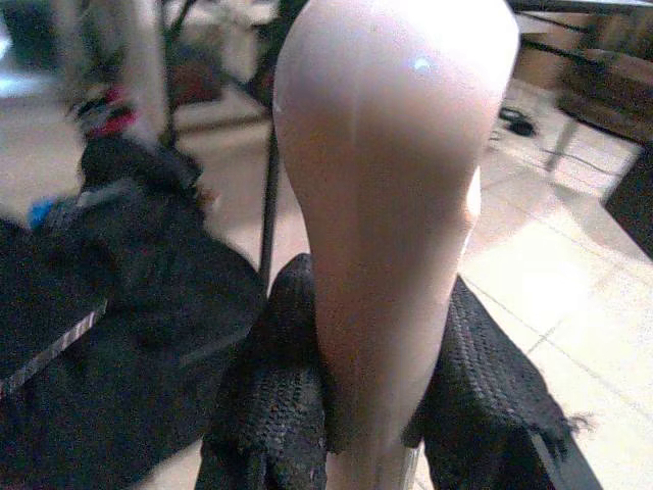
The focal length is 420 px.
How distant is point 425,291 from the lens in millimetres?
54

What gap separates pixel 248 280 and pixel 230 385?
2.411 feet

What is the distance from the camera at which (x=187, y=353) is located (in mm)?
609

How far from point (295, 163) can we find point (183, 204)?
0.981 m

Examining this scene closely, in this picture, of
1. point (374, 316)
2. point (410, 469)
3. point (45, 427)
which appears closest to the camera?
point (374, 316)

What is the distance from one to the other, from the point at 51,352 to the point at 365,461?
605 millimetres

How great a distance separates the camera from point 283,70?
2.33 inches

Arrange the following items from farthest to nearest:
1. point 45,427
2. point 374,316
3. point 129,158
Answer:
point 129,158 > point 45,427 > point 374,316

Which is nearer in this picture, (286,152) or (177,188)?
(286,152)

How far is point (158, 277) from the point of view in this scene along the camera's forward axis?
0.717 metres

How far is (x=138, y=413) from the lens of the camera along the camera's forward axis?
1.904 feet

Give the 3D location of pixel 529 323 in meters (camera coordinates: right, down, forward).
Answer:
(0.518, 0.196, 1.075)

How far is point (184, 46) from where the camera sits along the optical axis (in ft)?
3.322

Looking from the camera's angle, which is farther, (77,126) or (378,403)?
(77,126)

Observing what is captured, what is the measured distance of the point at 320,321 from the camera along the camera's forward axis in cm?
6.1

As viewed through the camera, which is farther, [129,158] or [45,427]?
[129,158]

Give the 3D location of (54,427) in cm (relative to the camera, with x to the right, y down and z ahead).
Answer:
(-34.8, 22.7, 52.8)

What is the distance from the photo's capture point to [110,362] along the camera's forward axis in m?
0.568

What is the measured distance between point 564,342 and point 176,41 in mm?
1228

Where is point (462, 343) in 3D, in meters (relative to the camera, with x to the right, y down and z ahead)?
(0.020, 0.014, 0.062)

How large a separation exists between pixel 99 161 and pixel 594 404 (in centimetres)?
120.7

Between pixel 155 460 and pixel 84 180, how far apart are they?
644 millimetres

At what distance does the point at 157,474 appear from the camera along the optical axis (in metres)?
0.696
